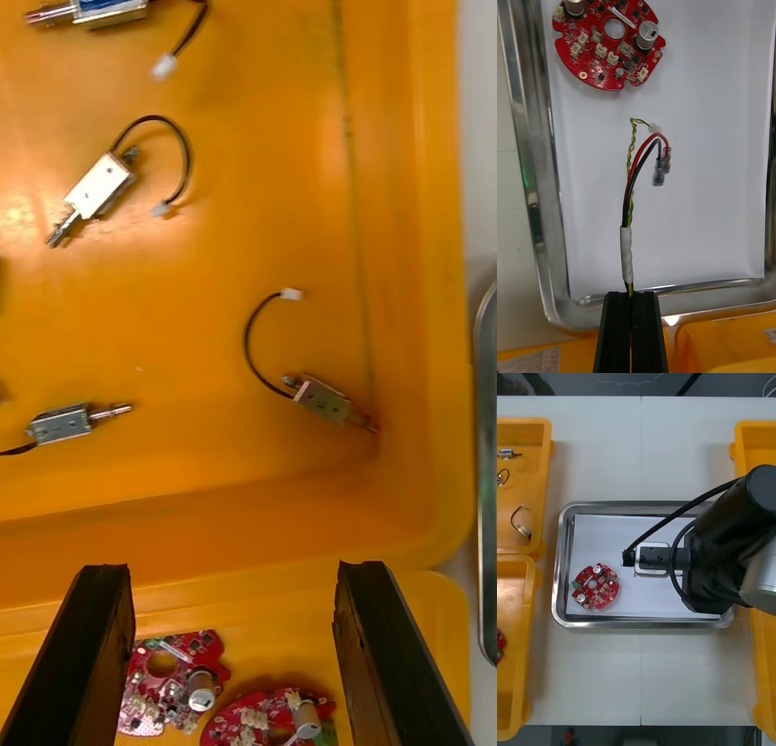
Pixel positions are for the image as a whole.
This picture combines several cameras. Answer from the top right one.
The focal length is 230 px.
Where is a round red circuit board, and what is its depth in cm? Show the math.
Pixel: (607, 47)
Endpoints: (555, 45), (664, 45)
Apparent span = 664 − 555 = 109 px
Real span ≈ 9.3 cm
Depth = focal length × real span ÷ apparent span = 230 × 9.3 ÷ 109 = 19.6 cm
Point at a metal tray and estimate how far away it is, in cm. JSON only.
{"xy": [525, 175], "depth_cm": 18.6}
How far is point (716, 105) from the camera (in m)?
0.22
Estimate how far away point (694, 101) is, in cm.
21.6
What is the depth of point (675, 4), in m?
0.20
